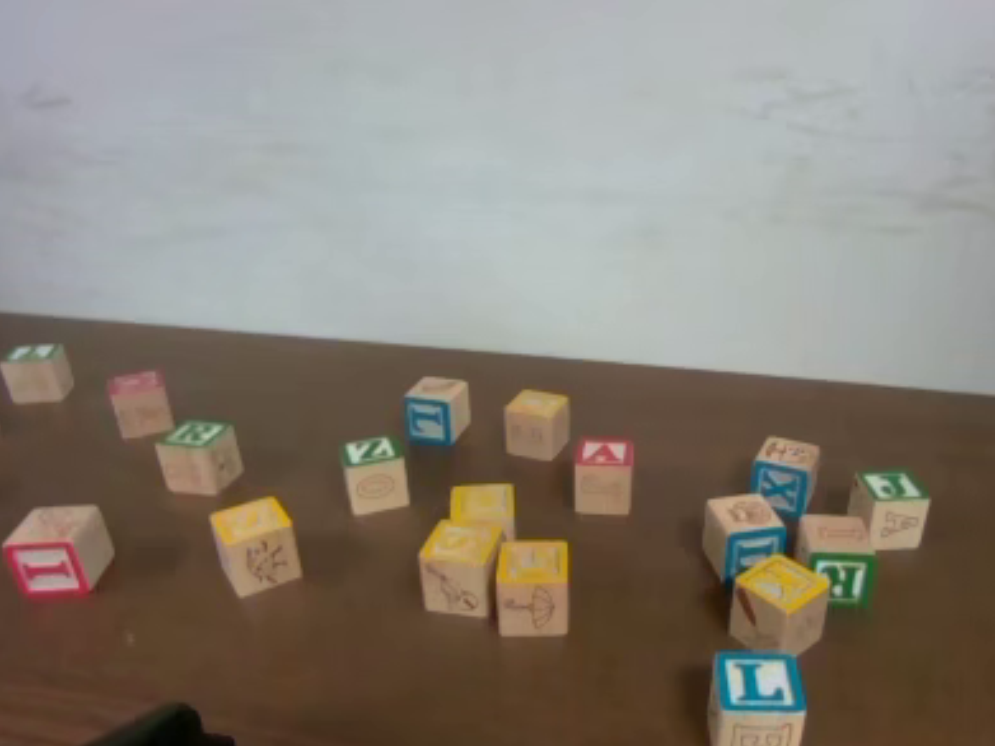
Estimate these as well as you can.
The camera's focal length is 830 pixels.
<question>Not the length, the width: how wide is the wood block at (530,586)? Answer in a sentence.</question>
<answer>The width of the wood block at (530,586) is 1.2 inches.</answer>
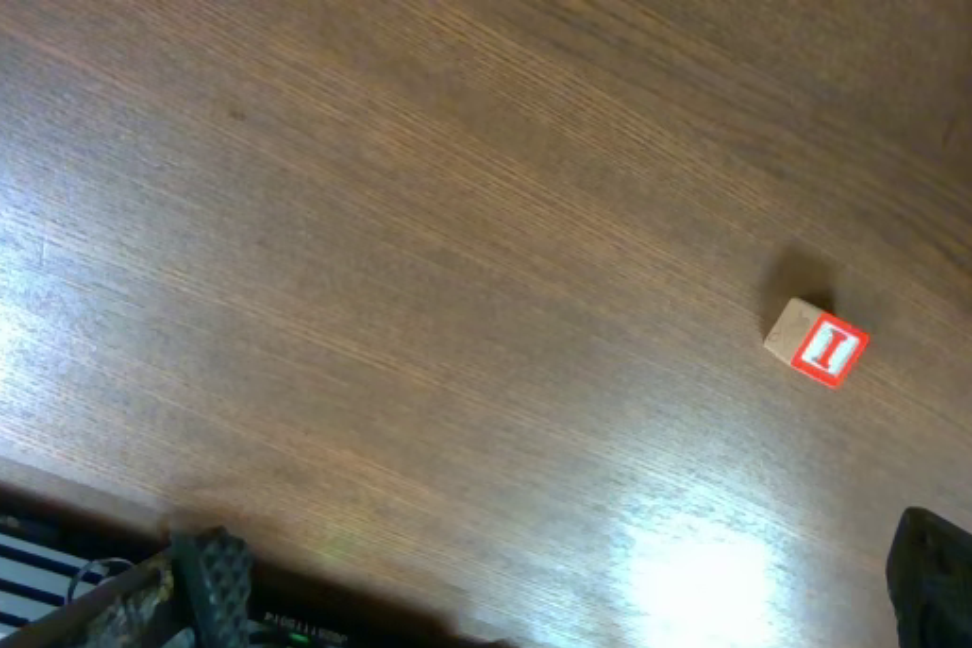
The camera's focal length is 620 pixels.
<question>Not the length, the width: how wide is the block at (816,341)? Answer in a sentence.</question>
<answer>The width of the block at (816,341) is 1.6 inches.</answer>
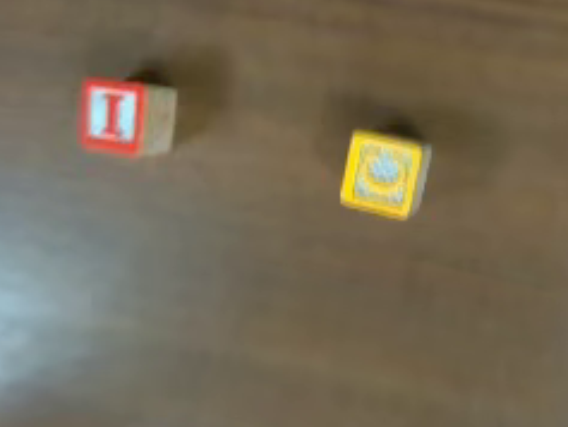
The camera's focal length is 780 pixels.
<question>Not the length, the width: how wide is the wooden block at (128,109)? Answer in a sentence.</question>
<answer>The width of the wooden block at (128,109) is 1.6 inches.</answer>
